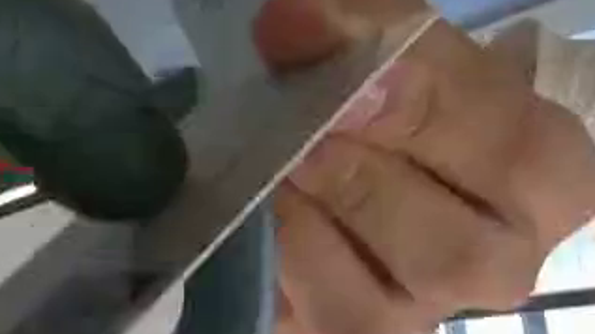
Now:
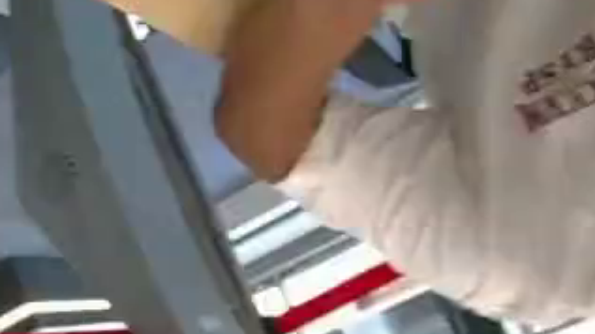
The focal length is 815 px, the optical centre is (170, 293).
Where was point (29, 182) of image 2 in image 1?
out of view
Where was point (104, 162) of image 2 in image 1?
out of view
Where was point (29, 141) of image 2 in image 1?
out of view
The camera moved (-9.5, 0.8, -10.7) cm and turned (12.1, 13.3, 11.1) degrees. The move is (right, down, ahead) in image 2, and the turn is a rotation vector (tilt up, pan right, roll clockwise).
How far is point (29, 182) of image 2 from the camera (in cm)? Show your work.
In image 1: out of view, so can't triangulate
Depth ~ 142.9 cm
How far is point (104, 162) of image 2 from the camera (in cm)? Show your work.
In image 1: out of view, so can't triangulate
Depth ~ 131.9 cm
